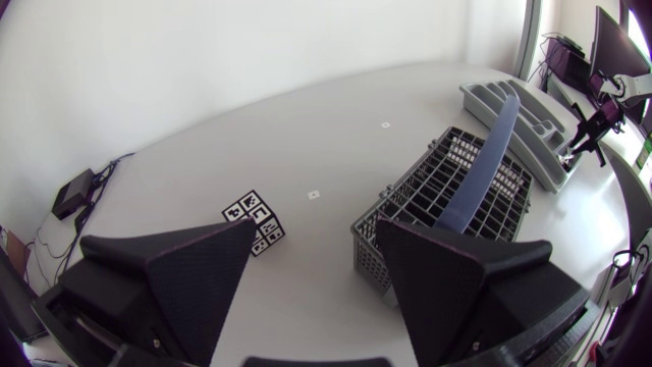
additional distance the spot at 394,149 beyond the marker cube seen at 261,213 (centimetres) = 13.6
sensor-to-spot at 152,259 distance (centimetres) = 4.1
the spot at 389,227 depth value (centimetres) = 9.3
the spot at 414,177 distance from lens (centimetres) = 24.2
